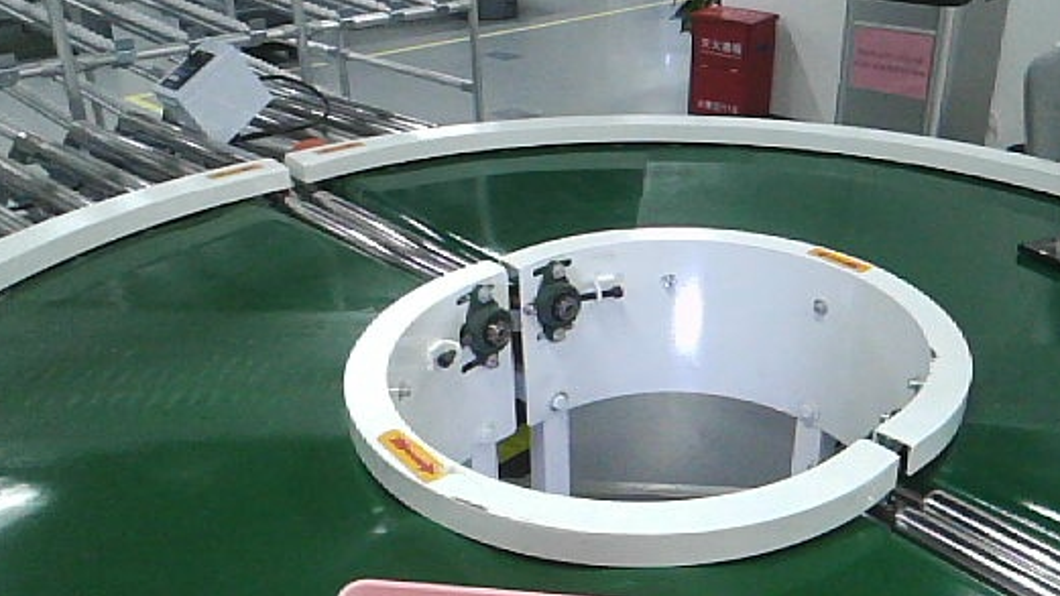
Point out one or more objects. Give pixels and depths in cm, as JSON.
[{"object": "black grey water dispenser", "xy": [926, 37], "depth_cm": 327.4}, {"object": "metal roller rack", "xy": [291, 5], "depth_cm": 243.8}, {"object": "white control box", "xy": [216, 92], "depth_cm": 191.1}]
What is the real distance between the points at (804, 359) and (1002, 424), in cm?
34.1
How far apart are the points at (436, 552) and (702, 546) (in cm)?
21.1
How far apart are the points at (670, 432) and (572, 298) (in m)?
1.20
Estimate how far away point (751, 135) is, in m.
1.74
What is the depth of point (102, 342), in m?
1.11
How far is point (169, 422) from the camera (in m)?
0.97
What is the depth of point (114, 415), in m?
0.97
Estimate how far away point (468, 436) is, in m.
1.21
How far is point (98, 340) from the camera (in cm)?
111.7
